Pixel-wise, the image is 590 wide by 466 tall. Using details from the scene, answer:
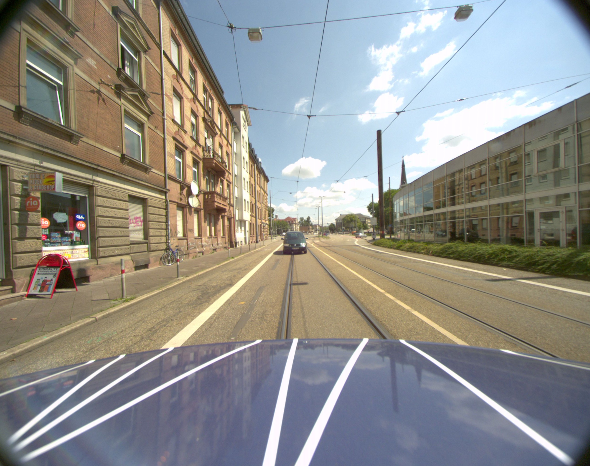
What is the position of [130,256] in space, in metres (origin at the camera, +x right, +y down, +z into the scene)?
(-7.03, 0.90, 8.81)

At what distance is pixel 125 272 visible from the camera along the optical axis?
839cm

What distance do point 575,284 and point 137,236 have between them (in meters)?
15.4

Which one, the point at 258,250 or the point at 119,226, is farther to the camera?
the point at 258,250

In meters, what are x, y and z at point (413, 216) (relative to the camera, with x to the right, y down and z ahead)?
(13.93, -2.23, 24.57)

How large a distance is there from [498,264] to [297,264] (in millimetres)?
8266

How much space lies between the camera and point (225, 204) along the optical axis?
18587 mm

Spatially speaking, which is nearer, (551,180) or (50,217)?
(50,217)

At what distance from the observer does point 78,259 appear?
6.89m

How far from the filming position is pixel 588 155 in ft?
30.0

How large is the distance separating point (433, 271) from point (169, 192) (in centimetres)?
1334

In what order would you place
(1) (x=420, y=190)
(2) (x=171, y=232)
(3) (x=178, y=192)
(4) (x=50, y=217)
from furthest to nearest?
(1) (x=420, y=190)
(3) (x=178, y=192)
(2) (x=171, y=232)
(4) (x=50, y=217)

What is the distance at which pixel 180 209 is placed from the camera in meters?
13.1

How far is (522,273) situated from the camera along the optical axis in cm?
715

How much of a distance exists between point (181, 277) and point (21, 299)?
3913mm

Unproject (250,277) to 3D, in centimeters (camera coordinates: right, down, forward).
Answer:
(-182, 168, 831)

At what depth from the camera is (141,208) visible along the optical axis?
9.67 m

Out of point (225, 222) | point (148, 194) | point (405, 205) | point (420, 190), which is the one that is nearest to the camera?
point (148, 194)

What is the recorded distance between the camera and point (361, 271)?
829cm

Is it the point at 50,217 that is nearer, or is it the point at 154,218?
the point at 50,217

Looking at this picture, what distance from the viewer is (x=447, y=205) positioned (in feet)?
58.2

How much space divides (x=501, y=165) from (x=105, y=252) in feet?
73.1

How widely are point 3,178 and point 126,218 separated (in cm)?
368
